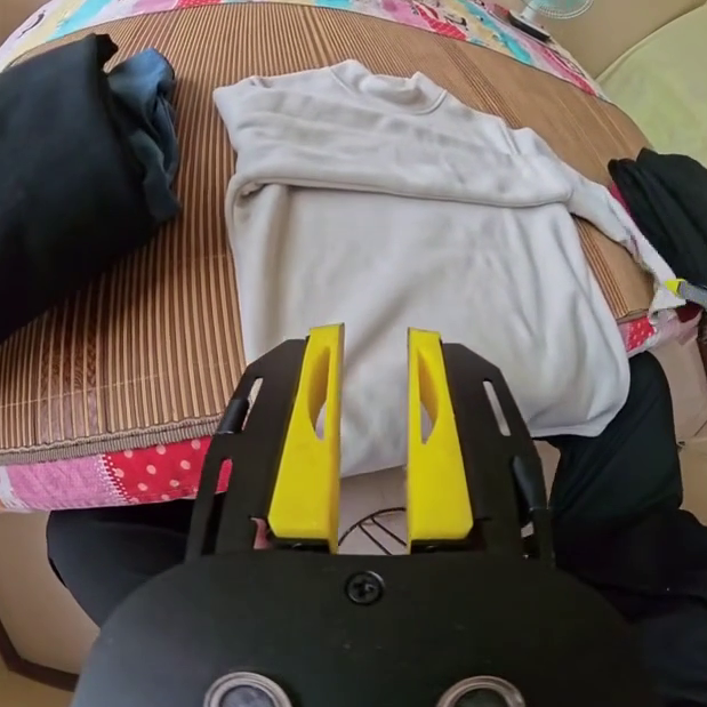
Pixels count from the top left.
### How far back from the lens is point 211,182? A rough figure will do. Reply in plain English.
The camera sees point 211,182 at a depth of 26 cm.

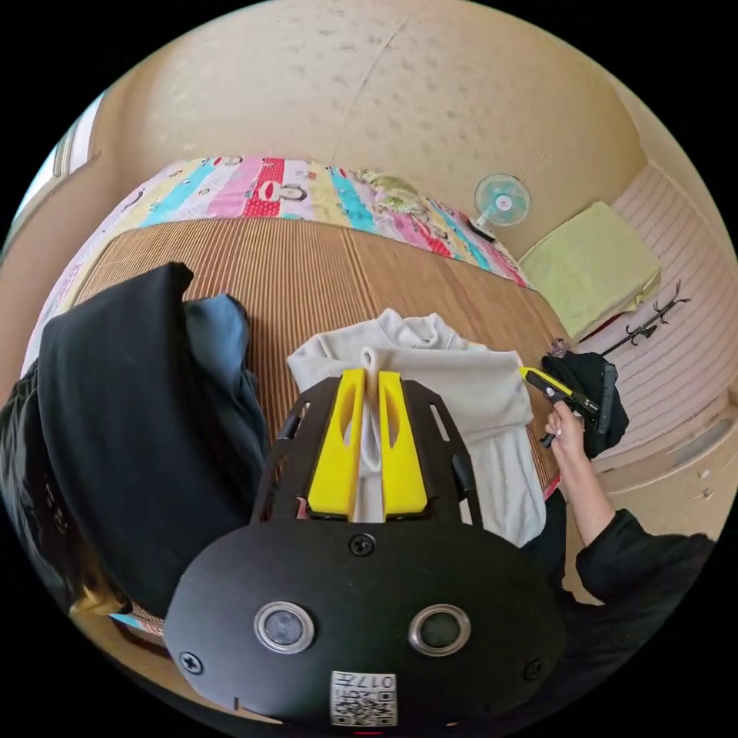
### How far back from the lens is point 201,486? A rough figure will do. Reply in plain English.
The camera sees point 201,486 at a depth of 11 cm.

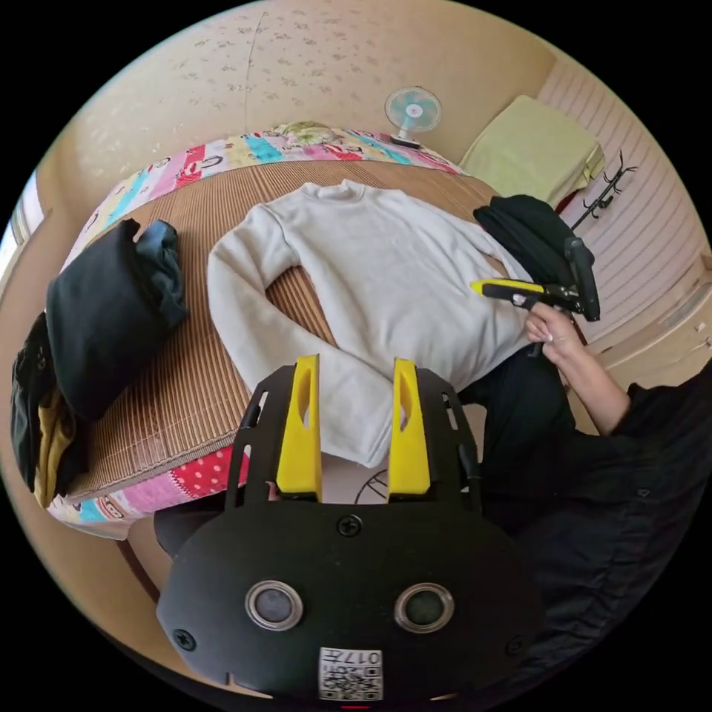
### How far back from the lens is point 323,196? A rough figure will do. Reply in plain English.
The camera sees point 323,196 at a depth of 34 cm.

